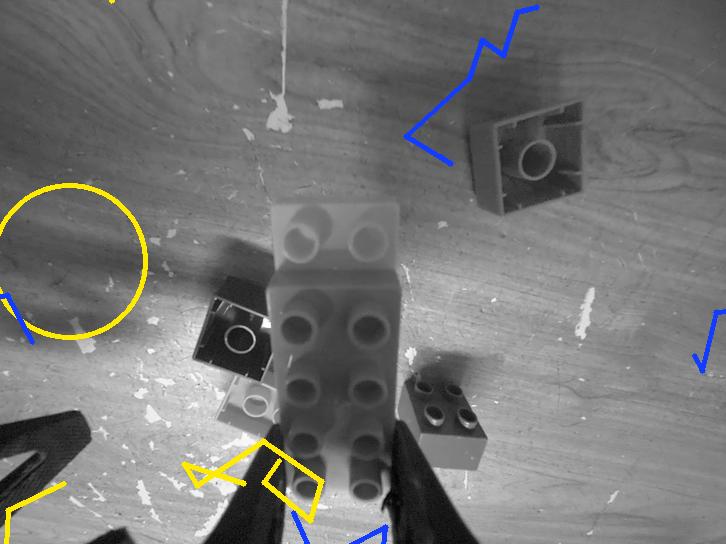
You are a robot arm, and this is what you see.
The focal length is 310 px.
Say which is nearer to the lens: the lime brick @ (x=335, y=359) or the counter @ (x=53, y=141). the lime brick
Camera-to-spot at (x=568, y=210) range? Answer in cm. 14.7 cm
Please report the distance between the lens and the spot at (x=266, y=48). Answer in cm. 11.1 cm
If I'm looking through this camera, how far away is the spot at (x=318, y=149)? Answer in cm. 12.5 cm
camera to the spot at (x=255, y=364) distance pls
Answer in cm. 13.3 cm
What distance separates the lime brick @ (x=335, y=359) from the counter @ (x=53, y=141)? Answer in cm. 14.2 cm
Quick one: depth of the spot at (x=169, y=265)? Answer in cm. 13.4 cm
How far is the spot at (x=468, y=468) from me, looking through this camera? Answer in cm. 15.2 cm
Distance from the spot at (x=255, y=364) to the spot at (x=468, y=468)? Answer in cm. 11.1 cm
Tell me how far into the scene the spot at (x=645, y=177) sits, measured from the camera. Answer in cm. 14.6 cm
